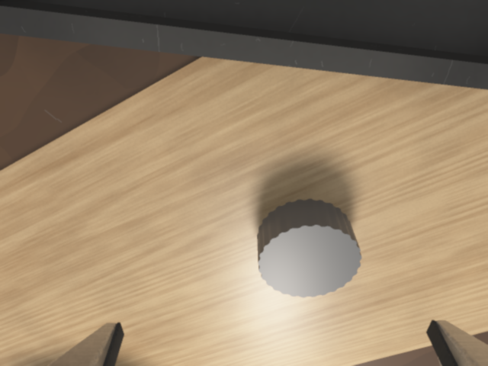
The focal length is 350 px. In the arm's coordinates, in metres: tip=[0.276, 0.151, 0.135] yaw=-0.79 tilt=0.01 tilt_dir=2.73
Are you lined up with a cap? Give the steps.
Cap: at (307, 248)
Spot straight below the gripper: (269, 249)
Error right in the image ~ 0.016 m
Error up in the image ~ 0.001 m
Image right, in the arm's axes = (cos(yaw), sin(yaw)) = (cos(-0.79), sin(-0.79)) = (0.704, -0.710)
Image up, in the arm's axes = (-sin(yaw), cos(yaw)) = (0.710, 0.704)
Move = error right * image right + error up * image up = 0.016 * (0.704, -0.710) + 0.001 * (0.710, 0.704) = (0.012, -0.011) m
Target = tip + move = (0.276, 0.151) + (0.012, -0.011) = (0.288, 0.140) m
Length of the move = sqrt(0.012**2 + (-0.011)**2) = 0.016 m
Lined up (within 0.02 m)? 0.016 < 0.02, so yes
